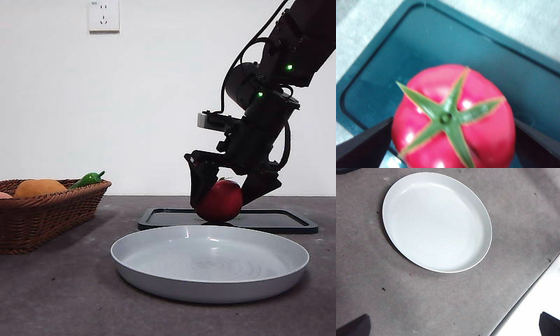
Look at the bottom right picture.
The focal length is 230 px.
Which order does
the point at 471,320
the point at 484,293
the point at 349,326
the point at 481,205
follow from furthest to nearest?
the point at 481,205 > the point at 484,293 > the point at 471,320 > the point at 349,326

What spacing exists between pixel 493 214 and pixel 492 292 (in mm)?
160

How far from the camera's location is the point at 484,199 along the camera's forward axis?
1.500 feet

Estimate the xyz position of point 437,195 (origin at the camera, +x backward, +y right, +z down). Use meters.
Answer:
(-0.414, -0.018, -0.101)

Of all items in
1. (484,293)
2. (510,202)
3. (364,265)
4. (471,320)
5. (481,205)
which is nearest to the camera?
(364,265)

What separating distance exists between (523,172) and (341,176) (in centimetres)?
38.4

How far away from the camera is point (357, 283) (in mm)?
309

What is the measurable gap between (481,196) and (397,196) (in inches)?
6.62

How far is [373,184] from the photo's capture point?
382mm

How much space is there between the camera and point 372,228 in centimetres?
34.9

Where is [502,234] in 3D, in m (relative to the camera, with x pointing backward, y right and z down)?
(-0.435, 0.103, -0.033)

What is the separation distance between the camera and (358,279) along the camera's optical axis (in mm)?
312

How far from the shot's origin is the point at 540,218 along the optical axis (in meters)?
0.493

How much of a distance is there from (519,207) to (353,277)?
352mm

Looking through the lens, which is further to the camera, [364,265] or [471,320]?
[471,320]

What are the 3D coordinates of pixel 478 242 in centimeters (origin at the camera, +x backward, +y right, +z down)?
(-40.3, 5.4, -1.7)

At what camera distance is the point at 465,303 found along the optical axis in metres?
0.352

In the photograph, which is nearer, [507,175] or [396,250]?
[396,250]

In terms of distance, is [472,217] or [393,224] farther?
[472,217]

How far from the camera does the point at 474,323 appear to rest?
34.3 cm

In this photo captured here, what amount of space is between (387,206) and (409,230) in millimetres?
48

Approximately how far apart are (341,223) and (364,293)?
0.108 m

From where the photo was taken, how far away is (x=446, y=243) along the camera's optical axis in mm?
381
